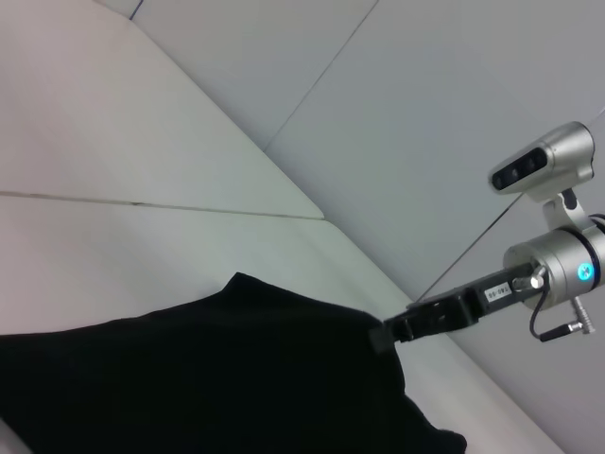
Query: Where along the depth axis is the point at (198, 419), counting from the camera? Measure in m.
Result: 0.341 m
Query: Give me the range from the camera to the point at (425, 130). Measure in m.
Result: 0.851 m
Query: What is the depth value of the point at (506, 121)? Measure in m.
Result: 0.807 m
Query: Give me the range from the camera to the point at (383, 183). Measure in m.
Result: 0.881 m
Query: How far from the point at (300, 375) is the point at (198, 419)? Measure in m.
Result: 0.117 m
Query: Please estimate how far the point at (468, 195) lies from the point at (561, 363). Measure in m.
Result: 0.262 m
